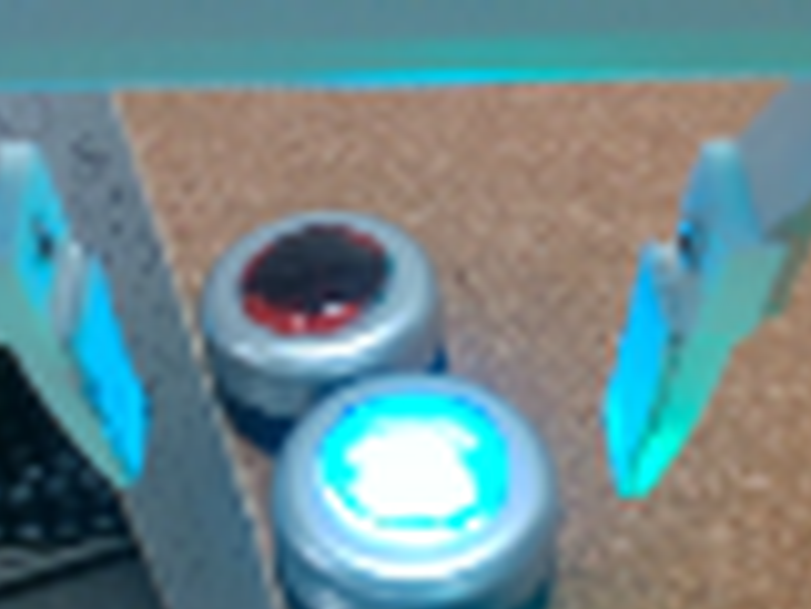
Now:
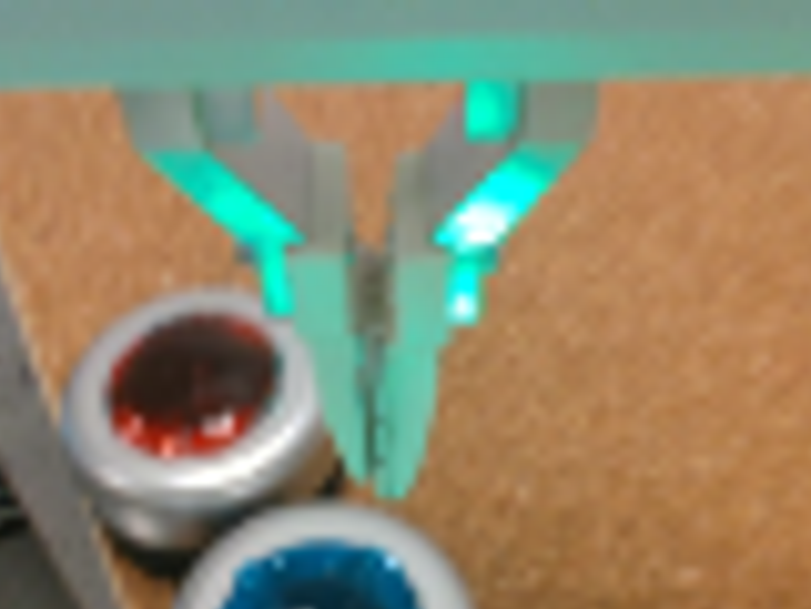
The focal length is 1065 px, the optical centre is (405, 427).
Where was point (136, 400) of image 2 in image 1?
[263, 291]
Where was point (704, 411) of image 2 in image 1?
[782, 342]
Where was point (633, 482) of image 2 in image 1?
[710, 399]
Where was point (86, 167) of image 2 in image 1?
[227, 133]
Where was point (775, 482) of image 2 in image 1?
out of view
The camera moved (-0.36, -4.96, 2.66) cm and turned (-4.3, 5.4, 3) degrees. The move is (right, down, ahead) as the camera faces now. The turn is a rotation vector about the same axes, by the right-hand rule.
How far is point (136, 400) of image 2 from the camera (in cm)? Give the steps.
In image 1: (263, 291)
Lens distortion: small
Without the rotation = (263, 291) rotated by (4.3, -5.4, -3) degrees = (147, 216)
Disparity in y = 216 - 400 = -184 px
Pixels from centre = 216 - 427 = -211 px
Depth = (focal length × move down - pixels from centre × move ahead) / disparity = (1065 × (-4.96) - (-211) × 2.66) / (-184) = (-5282.4 - (-561.26)) / (-184) = -4721.14 / (-184) = 25.7 cm
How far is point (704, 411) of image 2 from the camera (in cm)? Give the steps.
In image 1: (782, 342)
Lens distortion: small
Without the rotation = (782, 342) rotated by (4.3, -5.4, -3) degrees = (668, 248)
Disparity in y = 248 - 411 = -163 px
Pixels from centre = 248 - 427 = -179 px
Depth = (focal length × move down - pixels from centre × move ahead) / disparity = (1065 × (-4.96) - (-179) × 2.66) / (-163) = (-5282.4 - (-476.14)) / (-163) = -4806.26 / (-163) = 29.5 cm
